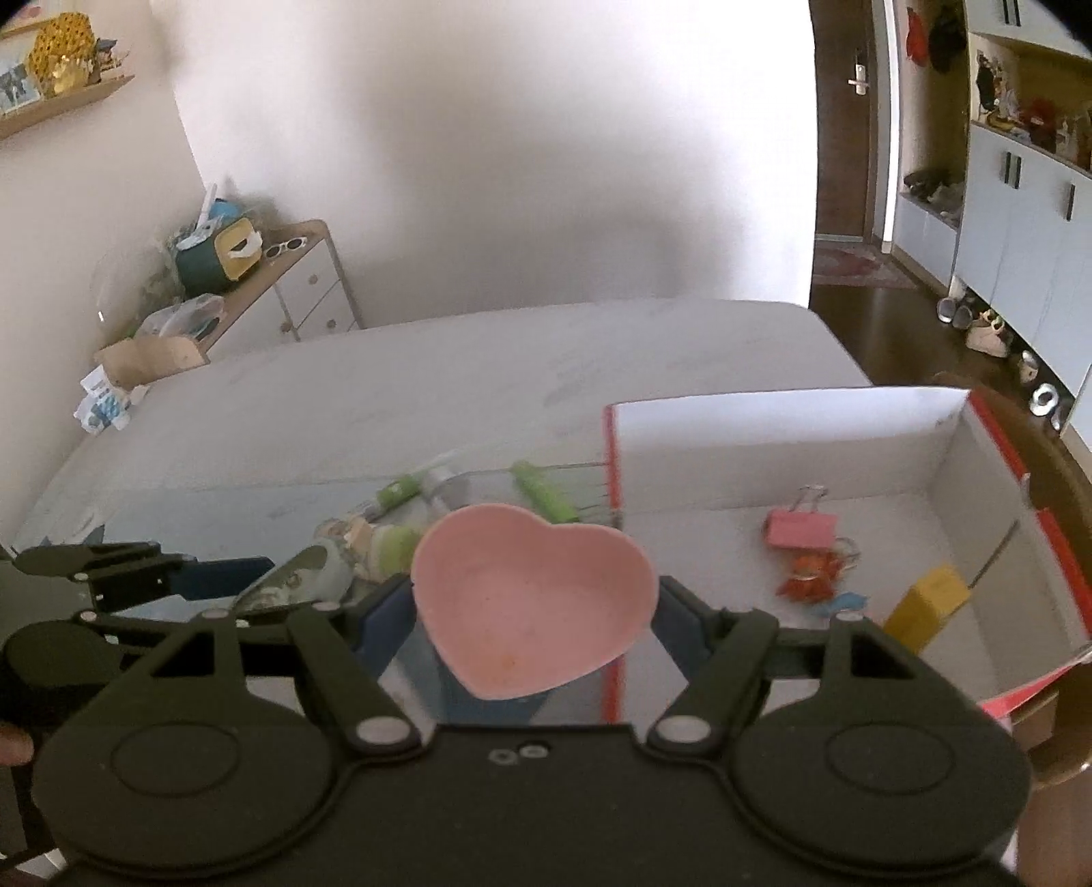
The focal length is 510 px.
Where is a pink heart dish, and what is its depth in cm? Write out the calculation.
Location: (529, 601)
Opposite edges: (498, 503), (574, 680)
Apparent size = sqrt((574 - 498)^2 + (680 - 503)^2) = 193 px
True size: about 5.4 cm
Distance from the camera = focal length * true size / apparent size = 510 * 5.4 / 193 = 14.3 cm
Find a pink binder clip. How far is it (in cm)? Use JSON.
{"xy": [802, 529], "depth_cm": 30.7}
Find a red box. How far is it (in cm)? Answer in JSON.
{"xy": [970, 437], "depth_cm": 26.2}
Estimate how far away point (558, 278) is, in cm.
124.2
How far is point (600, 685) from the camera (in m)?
0.290
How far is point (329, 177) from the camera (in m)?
1.057
